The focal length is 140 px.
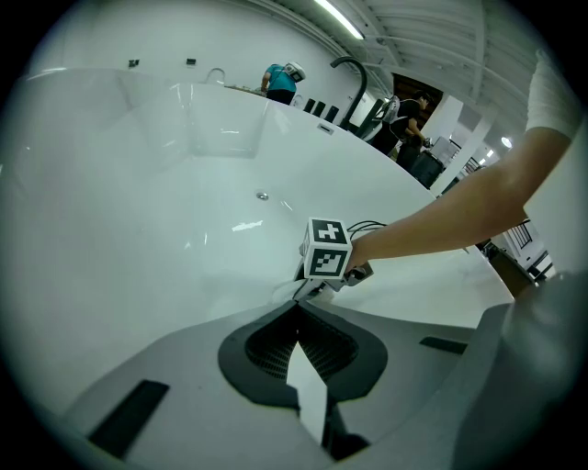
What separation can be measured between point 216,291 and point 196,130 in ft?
3.215

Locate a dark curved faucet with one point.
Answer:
(363,83)

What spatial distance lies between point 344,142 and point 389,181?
24.6 centimetres

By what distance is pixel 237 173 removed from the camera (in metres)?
0.764

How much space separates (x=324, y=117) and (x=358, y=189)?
45.0 centimetres

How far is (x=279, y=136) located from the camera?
76.7 cm

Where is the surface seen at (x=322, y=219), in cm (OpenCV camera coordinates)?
(4.7, -2.6, 23.6)

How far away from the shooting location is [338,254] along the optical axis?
0.651 feet

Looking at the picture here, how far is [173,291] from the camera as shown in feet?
0.923

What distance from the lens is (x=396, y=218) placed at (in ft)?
1.327

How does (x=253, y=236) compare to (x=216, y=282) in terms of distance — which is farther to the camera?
(x=253, y=236)

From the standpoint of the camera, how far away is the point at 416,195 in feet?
1.140

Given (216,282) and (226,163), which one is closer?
(216,282)

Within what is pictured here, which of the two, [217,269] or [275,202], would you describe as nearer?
[217,269]

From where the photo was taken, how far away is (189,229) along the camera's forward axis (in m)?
0.426

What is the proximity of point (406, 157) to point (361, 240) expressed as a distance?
2.078 meters

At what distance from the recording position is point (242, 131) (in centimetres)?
82.6

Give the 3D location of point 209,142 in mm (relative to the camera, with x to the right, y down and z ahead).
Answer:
(-574, -619, 744)
